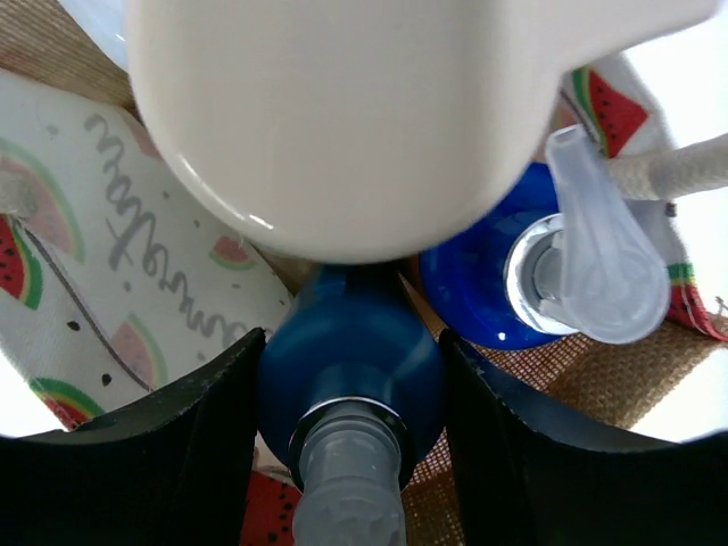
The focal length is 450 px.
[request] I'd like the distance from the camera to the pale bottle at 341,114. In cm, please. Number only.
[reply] 4.7
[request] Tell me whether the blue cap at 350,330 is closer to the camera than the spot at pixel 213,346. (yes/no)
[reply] yes
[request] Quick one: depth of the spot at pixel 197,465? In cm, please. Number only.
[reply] 7.9
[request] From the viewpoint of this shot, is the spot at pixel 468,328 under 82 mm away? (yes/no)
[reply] no
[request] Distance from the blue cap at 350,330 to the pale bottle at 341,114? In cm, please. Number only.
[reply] 6.8
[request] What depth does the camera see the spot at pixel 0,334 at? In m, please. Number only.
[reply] 0.108
